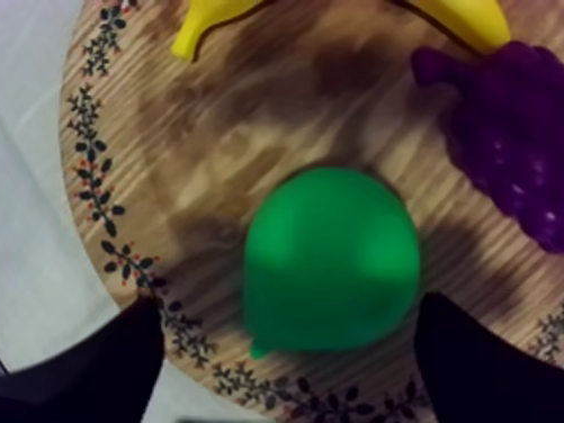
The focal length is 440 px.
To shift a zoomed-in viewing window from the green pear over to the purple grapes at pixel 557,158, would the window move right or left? right
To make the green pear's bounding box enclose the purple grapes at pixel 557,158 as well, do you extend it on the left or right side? right
